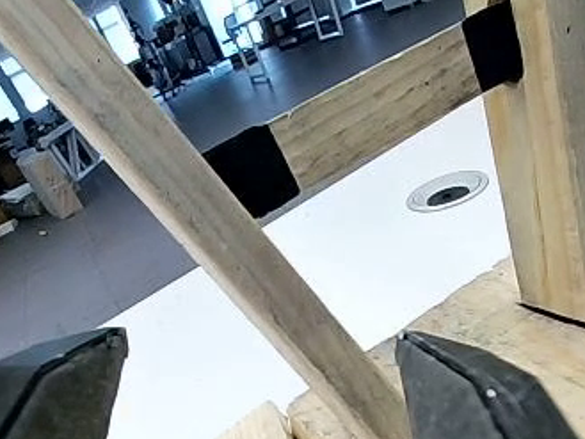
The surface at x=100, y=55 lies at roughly 14.4 centimetres from the camera.
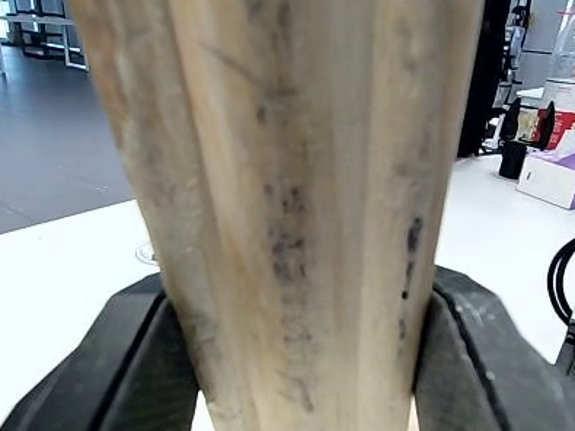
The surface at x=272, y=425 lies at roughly 8.0 centimetres from the camera.
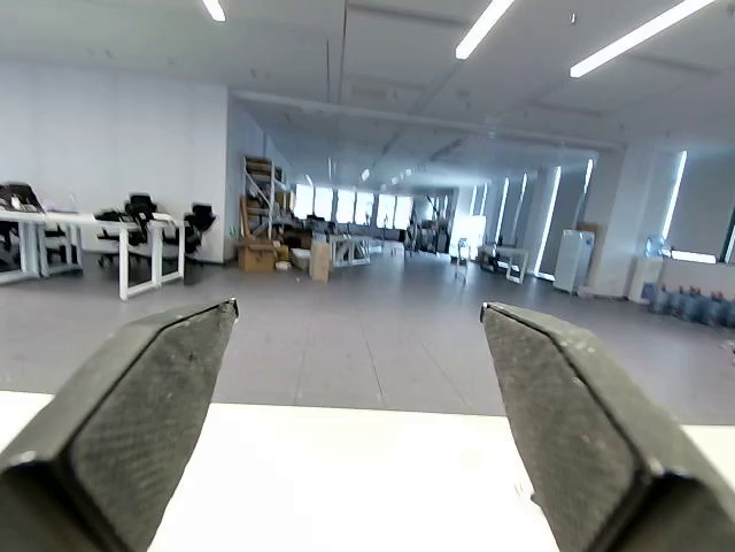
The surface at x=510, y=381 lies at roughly 8.2 centimetres from the camera.
